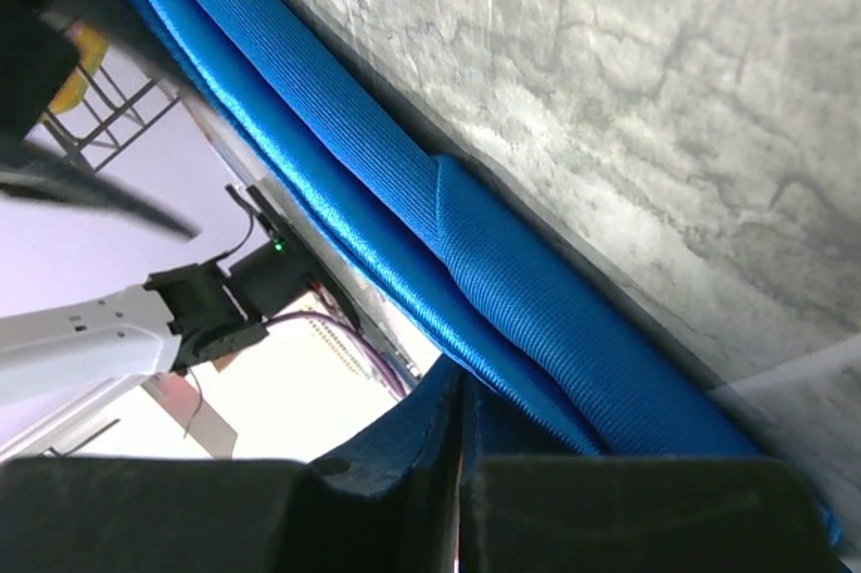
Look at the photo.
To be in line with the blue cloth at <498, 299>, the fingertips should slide 7 mm to the right.
